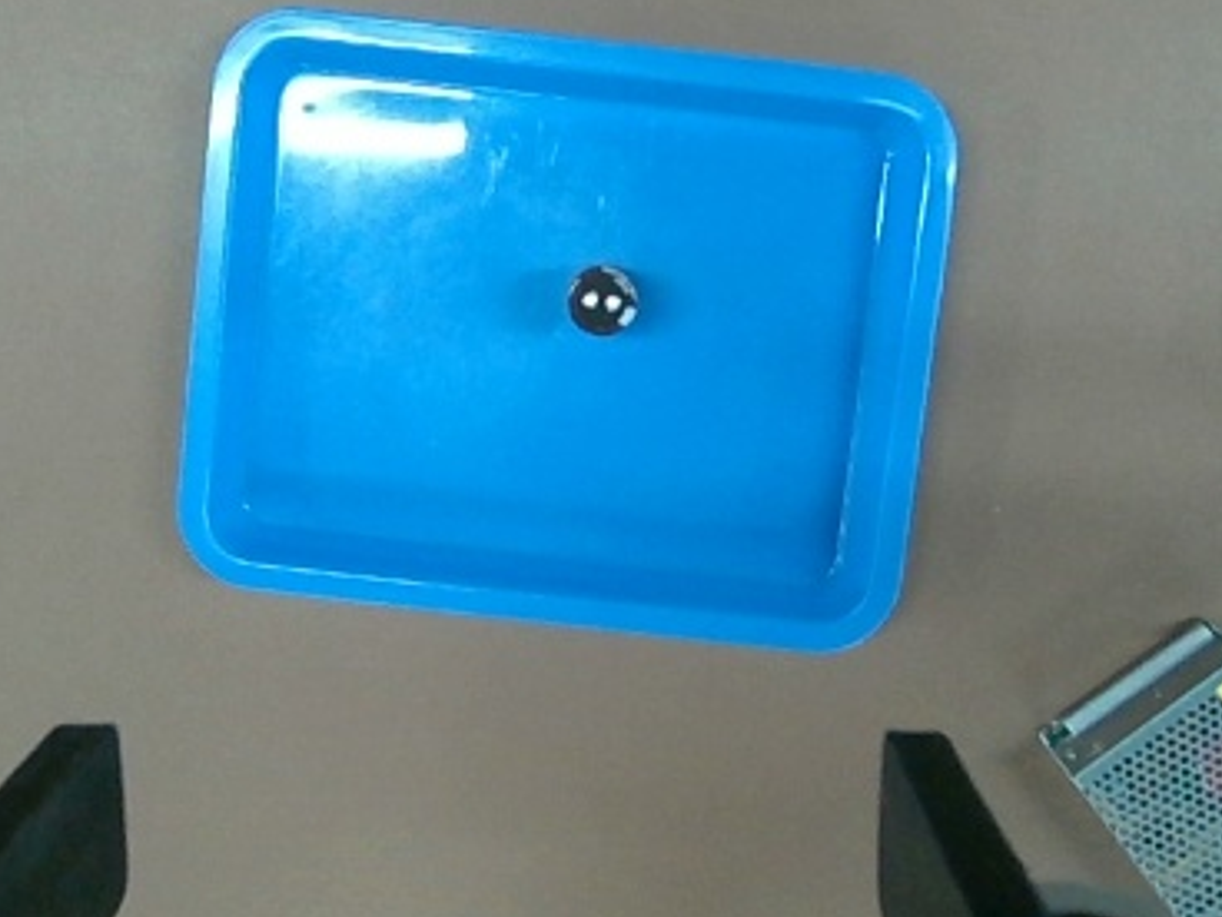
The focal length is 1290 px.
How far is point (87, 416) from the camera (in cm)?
61.6
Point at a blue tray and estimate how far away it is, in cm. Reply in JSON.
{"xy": [420, 433], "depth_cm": 61.6}
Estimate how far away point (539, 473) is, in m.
0.62
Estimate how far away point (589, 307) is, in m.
0.56
